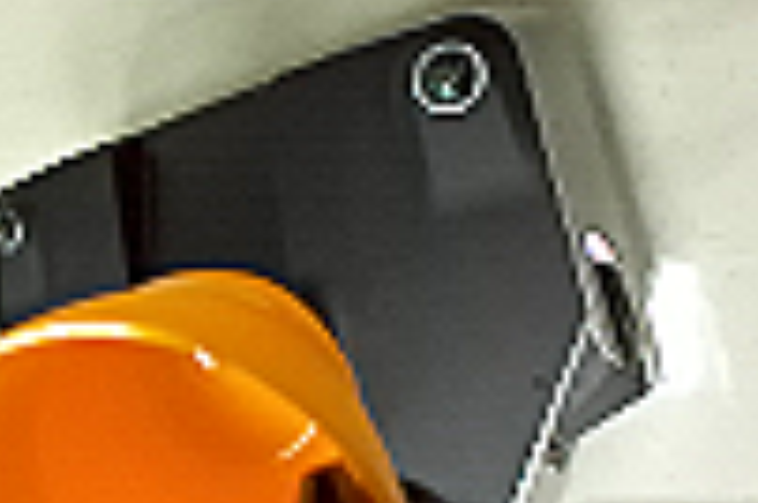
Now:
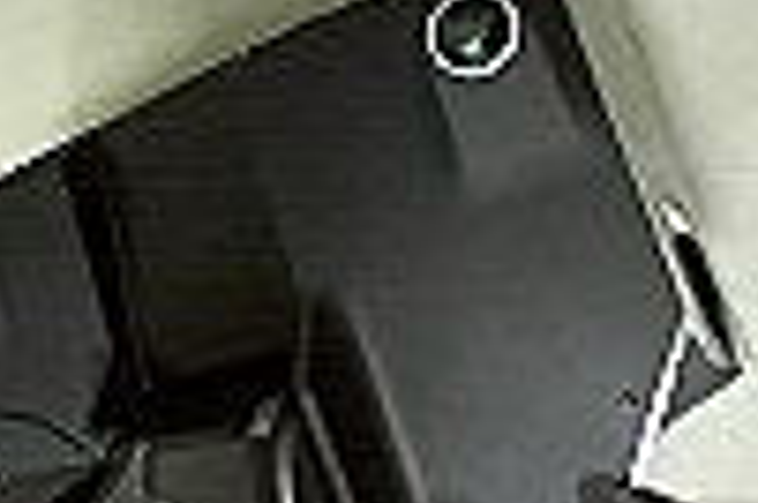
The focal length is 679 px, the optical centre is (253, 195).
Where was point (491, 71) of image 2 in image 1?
[459, 110]
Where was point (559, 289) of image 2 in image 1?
[496, 289]
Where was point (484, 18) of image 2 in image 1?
[457, 67]
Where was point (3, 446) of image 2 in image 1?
hidden
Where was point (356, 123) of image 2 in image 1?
[352, 141]
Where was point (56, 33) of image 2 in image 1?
[121, 54]
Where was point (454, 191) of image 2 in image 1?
[422, 202]
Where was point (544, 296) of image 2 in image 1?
[483, 294]
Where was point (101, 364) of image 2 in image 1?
hidden
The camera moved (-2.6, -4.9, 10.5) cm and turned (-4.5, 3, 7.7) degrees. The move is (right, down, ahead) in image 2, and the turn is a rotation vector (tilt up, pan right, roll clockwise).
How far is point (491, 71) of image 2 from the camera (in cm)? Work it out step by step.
Same point in image 1: (459, 110)
Lens distortion: small
With the camera's turn undone = (459, 110) rotated by (4.5, -3, -7.7) degrees = (407, 32)
Shift in x = 407 − 491 = -84 px
Pixels from centre = 407 − 253 = 154 px
Depth = (focal length × move right − pixels from centre × move ahead) ÷ shift = (679 × (-2.6) − 154 × 10.5) ÷ (-84) = (-1765.4 − 1617) ÷ (-84) = -3382.4 ÷ (-84) = 40.3 cm
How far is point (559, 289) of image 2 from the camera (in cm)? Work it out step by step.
Same point in image 1: (496, 289)
Lens distortion: small
With the camera's turn undone = (496, 289) rotated by (4.5, -3, -7.7) degrees = (462, 204)
Shift in x = 462 − 559 = -97 px
Pixels from centre = 462 − 253 = 209 px
Depth = (focal length × move right − pixels from centre × move ahead) ÷ shift = (679 × (-2.6) − 209 × 10.5) ÷ (-97) = (-1765.4 − 2194.5) ÷ (-97) = -3959.9 ÷ (-97) = 40.8 cm
